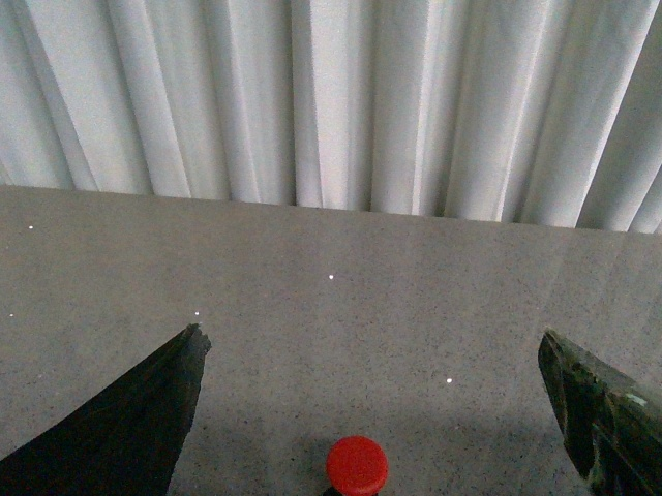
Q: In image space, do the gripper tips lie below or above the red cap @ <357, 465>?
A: above
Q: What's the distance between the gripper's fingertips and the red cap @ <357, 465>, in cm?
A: 18
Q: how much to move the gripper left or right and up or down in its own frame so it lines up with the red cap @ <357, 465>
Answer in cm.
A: right by 1 / down by 16
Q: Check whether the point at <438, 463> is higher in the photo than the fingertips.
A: no
